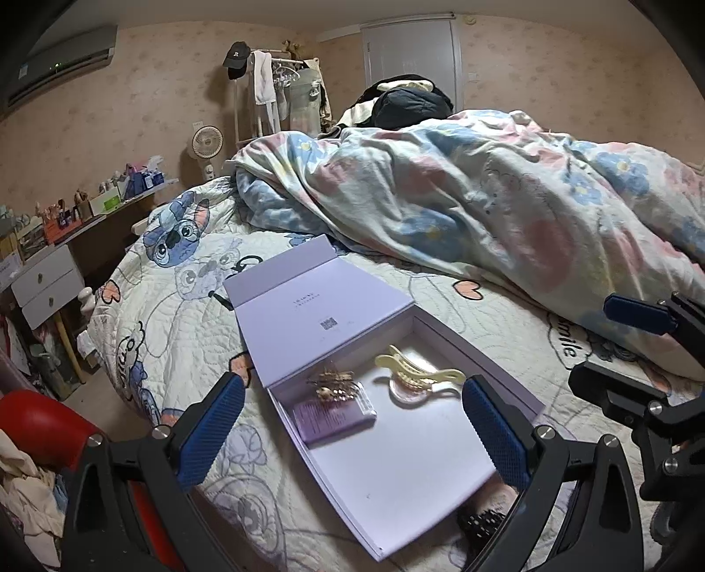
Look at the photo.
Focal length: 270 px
Is the point at (402, 248) further away from the camera than the point at (409, 519)? -> Yes.
Measure how much further back the point at (317, 152) is relative to the point at (497, 286). [inches] -> About 10.5 in.
Is it the case that the point at (392, 75) lies farther from the camera than the point at (243, 247)? -> Yes.
What's the as-the-crow-flies distance from the point at (317, 152) to the point at (287, 264), in inches? -> About 16.8 in.
the depth at the point at (287, 264), in inches? -> About 19.7 in.
How far is it from the point at (497, 286) over to the point at (402, 248), in inches? -> About 7.8 in.
